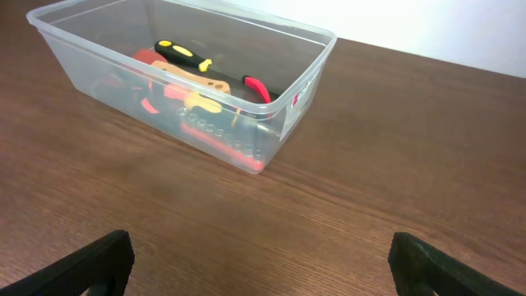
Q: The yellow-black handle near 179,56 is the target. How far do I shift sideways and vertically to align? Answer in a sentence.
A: Centering the claw on the yellow-black handle near 179,56 means moving it 130 mm left and 27 mm up.
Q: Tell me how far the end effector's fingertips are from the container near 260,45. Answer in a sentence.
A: Measured at the fingertips, my distance to the container is 332 mm.
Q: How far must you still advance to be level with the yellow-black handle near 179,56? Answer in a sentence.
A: Ignoring sideways offset, the yellow-black handle near 179,56 is ahead of the fingertips along the gripper's axis by 368 mm.
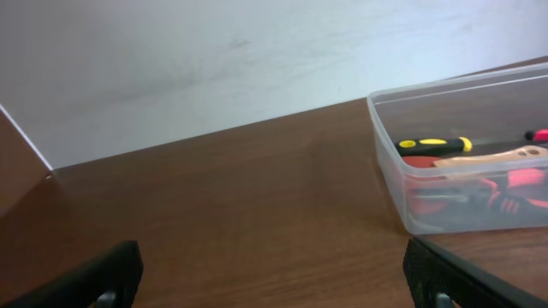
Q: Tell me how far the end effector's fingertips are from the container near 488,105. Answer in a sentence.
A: Measured at the fingertips, my distance to the container is 426 mm.
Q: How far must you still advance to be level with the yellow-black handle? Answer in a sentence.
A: Ignoring sideways offset, the yellow-black handle is ahead of the fingertips along the gripper's axis by 281 mm.
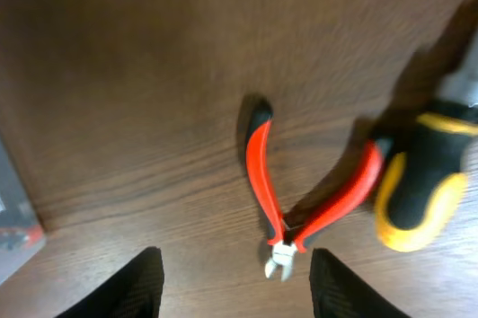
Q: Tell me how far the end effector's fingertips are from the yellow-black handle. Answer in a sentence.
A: Measured at the fingertips, my distance to the yellow-black handle is 91 mm.
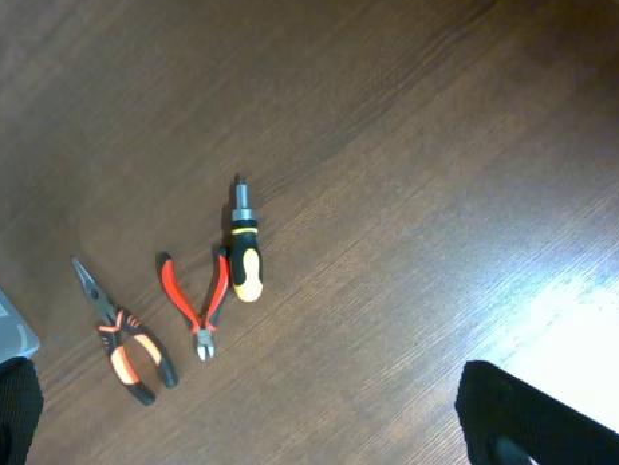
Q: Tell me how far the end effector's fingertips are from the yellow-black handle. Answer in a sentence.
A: Measured at the fingertips, my distance to the yellow-black handle is 306 mm.
